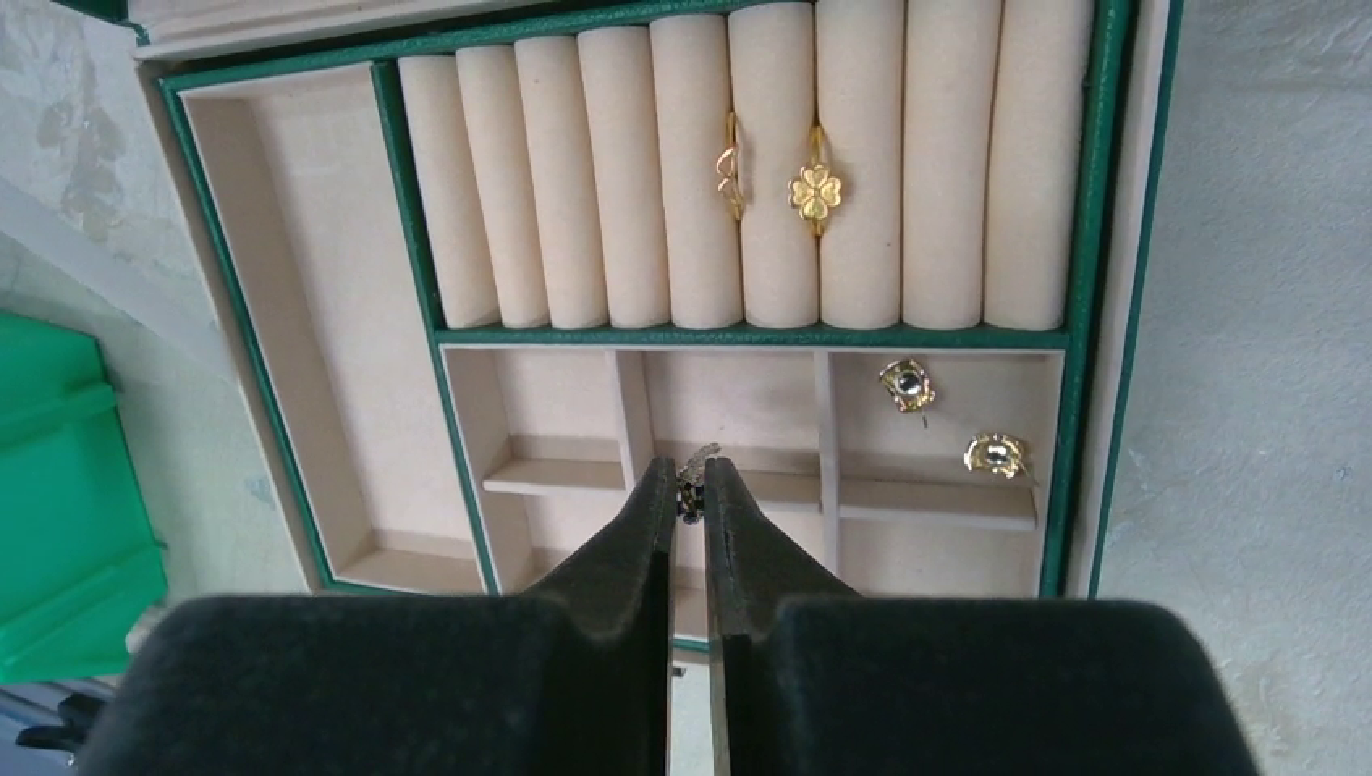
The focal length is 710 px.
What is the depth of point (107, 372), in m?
0.318
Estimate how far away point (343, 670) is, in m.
0.032
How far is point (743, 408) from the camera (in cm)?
17.4
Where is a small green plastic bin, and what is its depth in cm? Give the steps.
Position in the image: (83, 577)
Endpoints: (83, 335), (83, 674)
Apparent span = 674 - 335 = 339 px
Real span: about 16.1 cm
Distance from the camera = focal length * real span / apparent span = 710 * 16.1 / 339 = 33.7 cm
